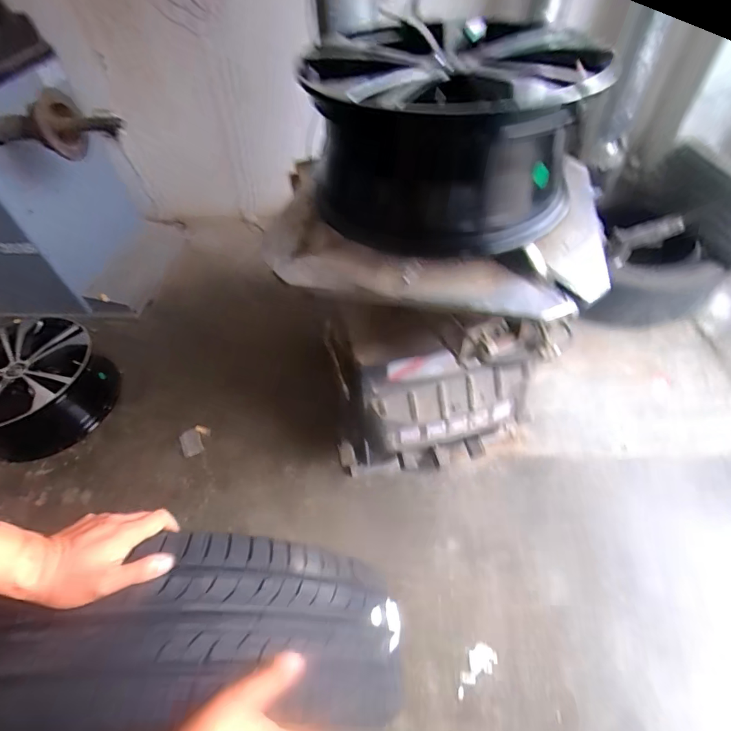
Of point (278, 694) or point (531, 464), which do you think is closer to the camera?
point (278, 694)

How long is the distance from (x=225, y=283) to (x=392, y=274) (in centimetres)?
140.9

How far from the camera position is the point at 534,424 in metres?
1.176

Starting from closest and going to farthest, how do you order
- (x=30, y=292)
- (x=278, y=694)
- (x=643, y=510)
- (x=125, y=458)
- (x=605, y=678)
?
(x=278, y=694) → (x=605, y=678) → (x=643, y=510) → (x=125, y=458) → (x=30, y=292)

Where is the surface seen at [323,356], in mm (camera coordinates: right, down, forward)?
(-154, -32, 1469)

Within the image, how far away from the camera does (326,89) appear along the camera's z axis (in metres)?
0.503

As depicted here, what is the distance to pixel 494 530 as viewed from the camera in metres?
1.009

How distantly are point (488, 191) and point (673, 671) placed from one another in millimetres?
1002

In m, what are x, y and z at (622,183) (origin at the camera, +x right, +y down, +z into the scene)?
(1.046, -0.741, 1.643)

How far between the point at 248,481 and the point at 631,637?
0.965 metres

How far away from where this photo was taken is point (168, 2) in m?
1.248

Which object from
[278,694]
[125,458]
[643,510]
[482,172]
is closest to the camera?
[278,694]

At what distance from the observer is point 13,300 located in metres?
1.492

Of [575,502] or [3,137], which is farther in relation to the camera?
[3,137]

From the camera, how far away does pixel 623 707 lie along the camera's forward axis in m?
0.773

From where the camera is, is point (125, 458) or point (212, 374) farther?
point (212, 374)

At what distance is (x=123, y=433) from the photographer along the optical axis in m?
1.247

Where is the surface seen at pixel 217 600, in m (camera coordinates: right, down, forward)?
(-0.154, 0.244, 0.419)

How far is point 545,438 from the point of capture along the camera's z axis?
3.809 ft

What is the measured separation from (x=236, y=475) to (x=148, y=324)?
784 mm

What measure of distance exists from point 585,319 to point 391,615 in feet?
3.592

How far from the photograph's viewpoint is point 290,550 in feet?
1.634

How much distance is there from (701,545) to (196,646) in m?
1.158
